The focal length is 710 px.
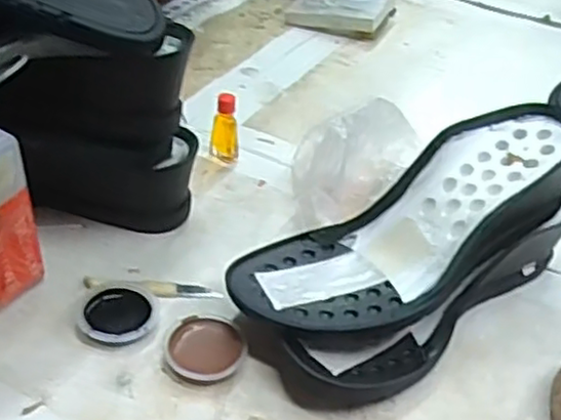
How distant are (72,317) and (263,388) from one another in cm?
12.0

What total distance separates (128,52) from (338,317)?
185 mm

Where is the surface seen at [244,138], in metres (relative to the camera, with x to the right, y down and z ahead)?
(-0.029, -0.058, 0.576)

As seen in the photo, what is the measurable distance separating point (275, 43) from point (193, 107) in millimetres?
158

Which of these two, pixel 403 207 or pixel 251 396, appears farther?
pixel 403 207

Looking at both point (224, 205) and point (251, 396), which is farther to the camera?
point (224, 205)

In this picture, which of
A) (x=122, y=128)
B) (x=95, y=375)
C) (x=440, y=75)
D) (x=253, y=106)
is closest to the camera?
(x=95, y=375)

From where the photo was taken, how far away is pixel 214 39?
71.2cm

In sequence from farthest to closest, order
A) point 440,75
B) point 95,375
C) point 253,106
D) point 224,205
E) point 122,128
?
point 440,75 → point 253,106 → point 224,205 → point 122,128 → point 95,375

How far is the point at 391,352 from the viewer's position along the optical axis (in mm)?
399

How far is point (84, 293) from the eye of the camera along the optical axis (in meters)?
0.420

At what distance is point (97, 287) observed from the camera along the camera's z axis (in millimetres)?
421

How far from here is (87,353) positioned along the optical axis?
0.386 m

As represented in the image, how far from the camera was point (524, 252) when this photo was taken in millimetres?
450

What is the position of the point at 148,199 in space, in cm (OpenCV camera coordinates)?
(-8.6, -0.7, 46.0)

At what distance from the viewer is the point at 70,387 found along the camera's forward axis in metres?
0.367

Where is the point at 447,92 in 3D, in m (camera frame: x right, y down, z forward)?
(0.155, -0.109, 0.664)

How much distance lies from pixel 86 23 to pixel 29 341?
178 mm

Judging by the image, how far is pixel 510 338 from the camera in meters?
0.425

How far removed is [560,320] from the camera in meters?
0.439

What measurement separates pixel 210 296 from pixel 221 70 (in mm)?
295

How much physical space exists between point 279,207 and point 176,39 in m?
0.146
